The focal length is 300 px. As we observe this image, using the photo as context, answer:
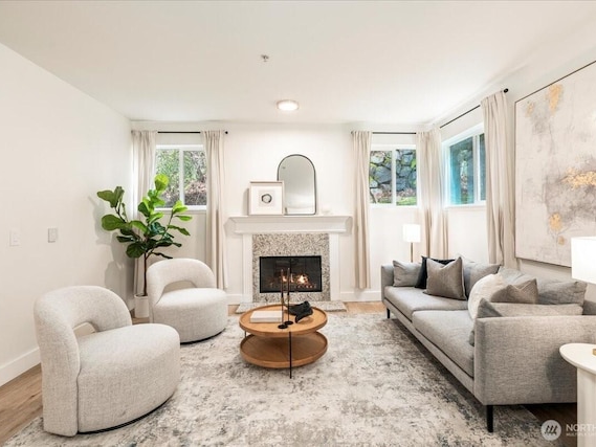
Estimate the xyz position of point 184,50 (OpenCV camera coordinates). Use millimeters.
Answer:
(-979, -1500, 2672)

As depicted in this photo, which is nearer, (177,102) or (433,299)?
(433,299)

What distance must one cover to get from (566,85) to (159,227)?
15.1 ft

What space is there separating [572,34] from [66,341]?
4.25 meters

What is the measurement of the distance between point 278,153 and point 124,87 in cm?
214

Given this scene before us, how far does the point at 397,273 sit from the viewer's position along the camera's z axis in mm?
3673

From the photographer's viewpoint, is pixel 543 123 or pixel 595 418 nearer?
pixel 595 418

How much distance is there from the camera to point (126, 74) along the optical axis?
3139 mm

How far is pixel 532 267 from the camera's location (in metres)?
2.82

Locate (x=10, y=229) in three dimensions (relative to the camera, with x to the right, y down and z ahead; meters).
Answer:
(-2.42, 0.05, 2.64)

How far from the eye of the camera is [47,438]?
1.88 metres

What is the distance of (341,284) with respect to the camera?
4.79 metres

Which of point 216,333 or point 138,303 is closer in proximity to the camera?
point 216,333

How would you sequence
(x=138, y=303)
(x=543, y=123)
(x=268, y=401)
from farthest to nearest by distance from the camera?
(x=138, y=303)
(x=543, y=123)
(x=268, y=401)

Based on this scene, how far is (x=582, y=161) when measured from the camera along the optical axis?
7.43 ft

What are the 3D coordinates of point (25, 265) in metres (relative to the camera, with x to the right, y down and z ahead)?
(-2.42, 0.37, 2.78)

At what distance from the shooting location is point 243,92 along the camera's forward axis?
3580 mm

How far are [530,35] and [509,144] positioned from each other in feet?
3.33

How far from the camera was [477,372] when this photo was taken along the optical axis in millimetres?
1792

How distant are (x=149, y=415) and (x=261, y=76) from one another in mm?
3068

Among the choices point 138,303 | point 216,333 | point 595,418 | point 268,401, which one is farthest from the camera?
point 138,303

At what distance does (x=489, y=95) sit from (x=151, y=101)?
157 inches

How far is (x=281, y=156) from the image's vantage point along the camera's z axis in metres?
4.78
